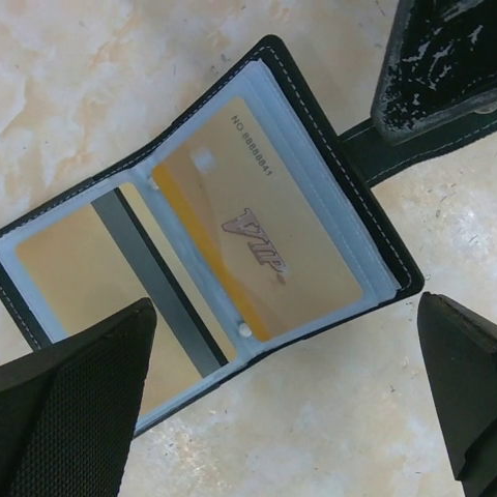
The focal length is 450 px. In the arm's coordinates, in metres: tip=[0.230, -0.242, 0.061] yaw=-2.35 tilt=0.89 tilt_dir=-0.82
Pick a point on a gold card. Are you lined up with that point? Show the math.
Gold card: pixel (261, 228)
Spot straight below the gripper: (290, 301)
Offset right in the image ~ -0.011 m
Offset up in the image ~ 0.027 m
Image right, in the arm's axes = (cos(yaw), sin(yaw)) = (cos(-2.35), sin(-2.35)) = (-0.703, -0.711)
Image up, in the arm's axes = (-sin(yaw), cos(yaw)) = (0.711, -0.703)
Move = offset right * image right + offset up * image up = -0.011 * (-0.703, -0.711) + 0.027 * (0.711, -0.703) = (0.027, -0.011) m
Target = tip + move = (0.230, -0.242) + (0.027, -0.011) = (0.257, -0.253) m
Length of the move = sqrt(0.027**2 + (-0.011)**2) = 0.029 m
Lined up (within 0.02 m)? 0.029 >= 0.02, so no
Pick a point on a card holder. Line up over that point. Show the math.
Card holder: pixel (318, 155)
Spot straight below the gripper: (290, 301)
Offset right in the image ~ 0.008 m
Offset up in the image ~ 0.050 m
Image right, in the arm's axes = (cos(yaw), sin(yaw)) = (cos(-2.35), sin(-2.35)) = (-0.703, -0.711)
Image up, in the arm's axes = (-sin(yaw), cos(yaw)) = (0.711, -0.703)
Move = offset right * image right + offset up * image up = 0.008 * (-0.703, -0.711) + 0.050 * (0.711, -0.703) = (0.030, -0.041) m
Target = tip + move = (0.230, -0.242) + (0.030, -0.041) = (0.260, -0.283) m
Length of the move = sqrt(0.030**2 + (-0.041)**2) = 0.051 m
Already lined up (within 0.02 m)? 0.051 >= 0.02, so no
